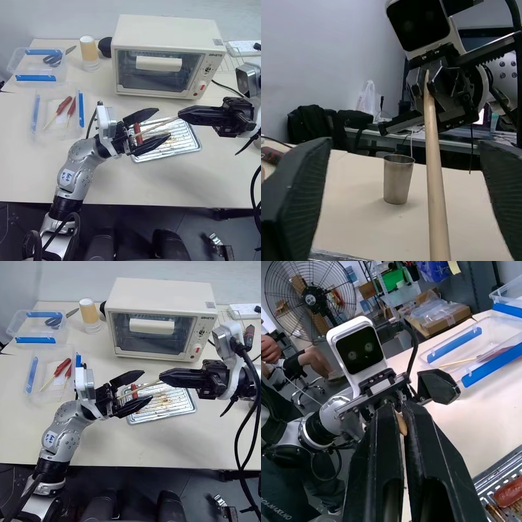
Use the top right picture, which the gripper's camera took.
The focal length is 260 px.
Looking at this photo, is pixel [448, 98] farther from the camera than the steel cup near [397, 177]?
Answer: no
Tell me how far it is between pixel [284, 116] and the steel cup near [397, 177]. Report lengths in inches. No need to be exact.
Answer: 28 in
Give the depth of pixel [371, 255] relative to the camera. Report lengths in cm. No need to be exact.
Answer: 32 cm
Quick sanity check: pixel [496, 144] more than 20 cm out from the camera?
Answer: no
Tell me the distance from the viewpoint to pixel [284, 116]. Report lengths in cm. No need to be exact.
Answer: 101 cm
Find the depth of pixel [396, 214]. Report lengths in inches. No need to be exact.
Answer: 17 in
